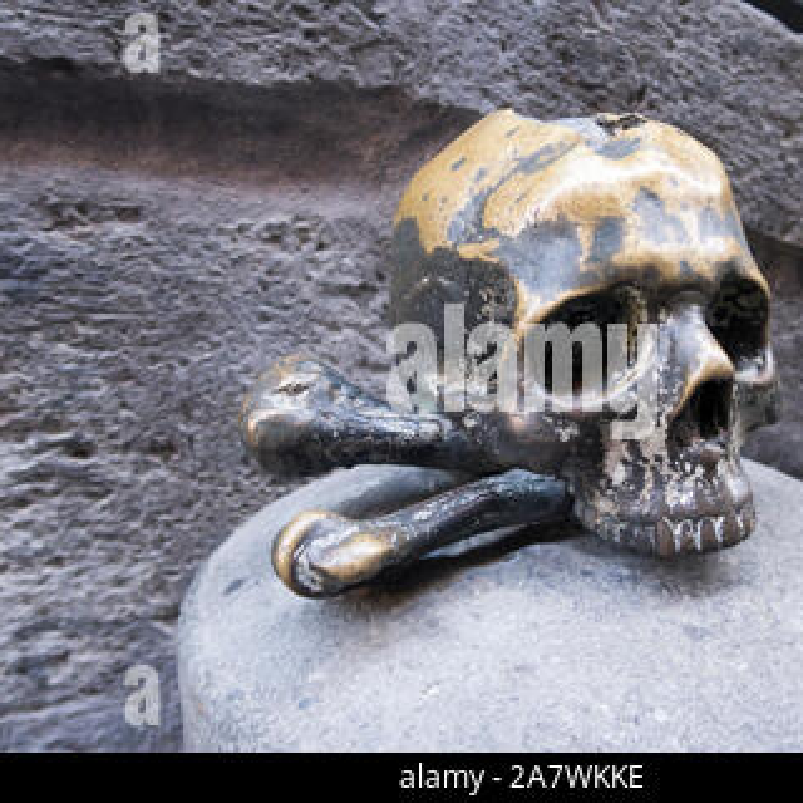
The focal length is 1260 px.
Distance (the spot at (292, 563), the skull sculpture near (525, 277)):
146 mm
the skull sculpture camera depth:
500 mm
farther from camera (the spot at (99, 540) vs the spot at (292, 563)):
The spot at (99, 540)
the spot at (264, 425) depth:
518 mm
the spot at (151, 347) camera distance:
687 mm
